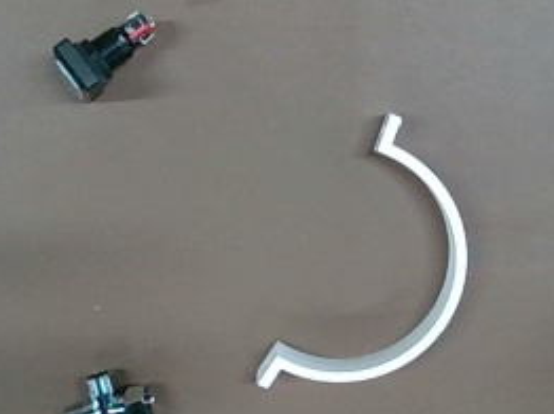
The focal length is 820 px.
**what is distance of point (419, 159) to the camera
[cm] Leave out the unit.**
53.1

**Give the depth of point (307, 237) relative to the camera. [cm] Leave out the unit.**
53.6

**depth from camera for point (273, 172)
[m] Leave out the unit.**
0.531

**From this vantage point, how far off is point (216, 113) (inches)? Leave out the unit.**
20.7

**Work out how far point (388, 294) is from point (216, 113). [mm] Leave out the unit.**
163

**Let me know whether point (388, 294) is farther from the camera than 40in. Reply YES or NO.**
NO

